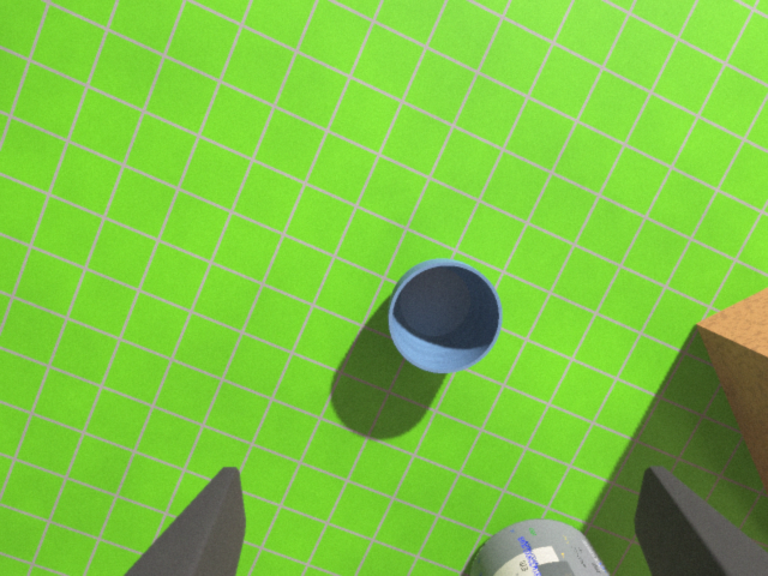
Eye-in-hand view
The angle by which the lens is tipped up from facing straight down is 12°.
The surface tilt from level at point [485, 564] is 90°.
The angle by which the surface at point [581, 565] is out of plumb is 0°.
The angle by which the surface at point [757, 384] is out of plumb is 0°.
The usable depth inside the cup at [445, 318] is 3cm.
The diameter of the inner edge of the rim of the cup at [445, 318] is 4cm.
